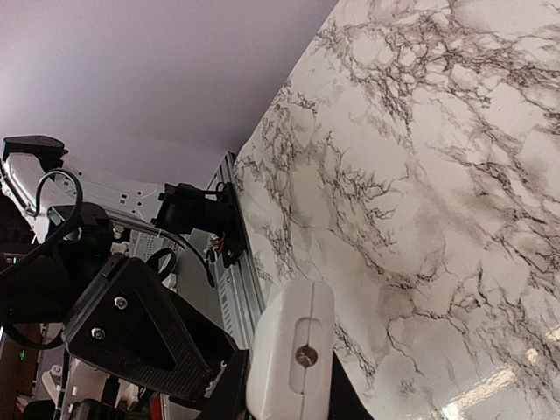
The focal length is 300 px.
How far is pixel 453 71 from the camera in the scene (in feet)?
0.81

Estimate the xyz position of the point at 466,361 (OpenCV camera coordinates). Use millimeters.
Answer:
(141, 112, 169)

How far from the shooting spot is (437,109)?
0.26 meters

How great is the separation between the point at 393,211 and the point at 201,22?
52.3 cm

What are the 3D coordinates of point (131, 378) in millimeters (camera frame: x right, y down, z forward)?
(-63, 76, 110)

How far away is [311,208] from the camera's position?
15.24 inches

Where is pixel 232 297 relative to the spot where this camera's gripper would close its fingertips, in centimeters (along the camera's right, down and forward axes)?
(-7.2, 10.0, 40.1)

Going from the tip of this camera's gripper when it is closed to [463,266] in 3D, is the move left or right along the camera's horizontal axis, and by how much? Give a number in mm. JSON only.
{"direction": "right", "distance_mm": 145}

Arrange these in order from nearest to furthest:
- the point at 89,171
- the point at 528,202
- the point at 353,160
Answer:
the point at 528,202, the point at 353,160, the point at 89,171

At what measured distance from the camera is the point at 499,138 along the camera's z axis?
194mm

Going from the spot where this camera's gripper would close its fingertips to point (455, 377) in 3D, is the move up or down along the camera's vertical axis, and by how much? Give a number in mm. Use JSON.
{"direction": "down", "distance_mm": 74}

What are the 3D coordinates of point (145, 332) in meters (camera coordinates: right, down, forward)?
(-0.065, 0.063, 0.135)

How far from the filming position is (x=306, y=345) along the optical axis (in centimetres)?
6.8

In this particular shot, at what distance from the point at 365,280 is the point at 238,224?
0.31 meters

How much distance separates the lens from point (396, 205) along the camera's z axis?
27.4 cm

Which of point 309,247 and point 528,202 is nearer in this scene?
point 528,202

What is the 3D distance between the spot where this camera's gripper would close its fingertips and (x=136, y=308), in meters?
0.08

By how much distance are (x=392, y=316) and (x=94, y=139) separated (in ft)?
2.35

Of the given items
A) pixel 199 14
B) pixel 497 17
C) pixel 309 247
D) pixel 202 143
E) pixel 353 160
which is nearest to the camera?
pixel 497 17

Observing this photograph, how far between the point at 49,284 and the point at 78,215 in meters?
0.09

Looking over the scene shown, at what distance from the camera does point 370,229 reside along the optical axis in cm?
29.4

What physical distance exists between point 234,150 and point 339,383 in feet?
2.32

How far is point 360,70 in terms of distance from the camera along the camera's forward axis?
0.38m

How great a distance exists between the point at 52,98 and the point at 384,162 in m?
0.69

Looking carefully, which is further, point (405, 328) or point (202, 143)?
point (202, 143)

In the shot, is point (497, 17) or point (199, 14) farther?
point (199, 14)

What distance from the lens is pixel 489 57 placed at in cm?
21.0
